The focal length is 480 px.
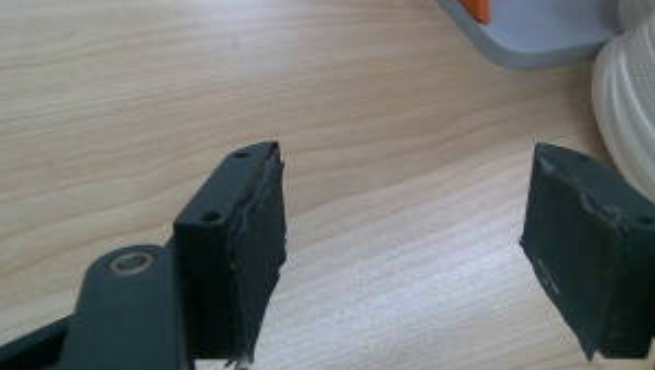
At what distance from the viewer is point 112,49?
245mm

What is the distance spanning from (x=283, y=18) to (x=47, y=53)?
0.12 metres

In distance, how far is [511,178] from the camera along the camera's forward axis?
214 millimetres

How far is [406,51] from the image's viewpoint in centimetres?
26.5

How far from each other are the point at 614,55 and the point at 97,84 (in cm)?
25.3

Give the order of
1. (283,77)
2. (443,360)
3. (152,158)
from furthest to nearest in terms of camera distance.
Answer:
1. (283,77)
2. (152,158)
3. (443,360)

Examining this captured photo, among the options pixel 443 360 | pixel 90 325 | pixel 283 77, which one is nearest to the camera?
pixel 90 325

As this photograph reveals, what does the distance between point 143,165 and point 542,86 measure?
0.685 ft

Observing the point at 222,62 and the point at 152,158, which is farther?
the point at 222,62

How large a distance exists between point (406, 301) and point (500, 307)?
3.7cm

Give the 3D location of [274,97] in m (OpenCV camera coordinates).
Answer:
(-0.025, -0.042, 0.234)

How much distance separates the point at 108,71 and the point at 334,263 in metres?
0.14

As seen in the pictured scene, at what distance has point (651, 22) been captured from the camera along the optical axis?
21.4cm

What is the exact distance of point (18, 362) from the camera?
0.07 meters

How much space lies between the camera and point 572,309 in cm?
8.7

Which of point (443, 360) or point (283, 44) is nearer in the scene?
point (443, 360)

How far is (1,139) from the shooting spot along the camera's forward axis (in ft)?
0.68

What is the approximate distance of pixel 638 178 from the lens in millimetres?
207

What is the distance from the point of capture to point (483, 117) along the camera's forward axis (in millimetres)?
238

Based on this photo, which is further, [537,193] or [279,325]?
[279,325]

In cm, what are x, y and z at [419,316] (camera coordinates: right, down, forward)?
(3.4, 4.8, 17.1)

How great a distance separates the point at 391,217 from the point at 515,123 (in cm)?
9.3

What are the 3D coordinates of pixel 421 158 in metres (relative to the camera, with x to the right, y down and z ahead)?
(0.044, -0.012, 0.217)
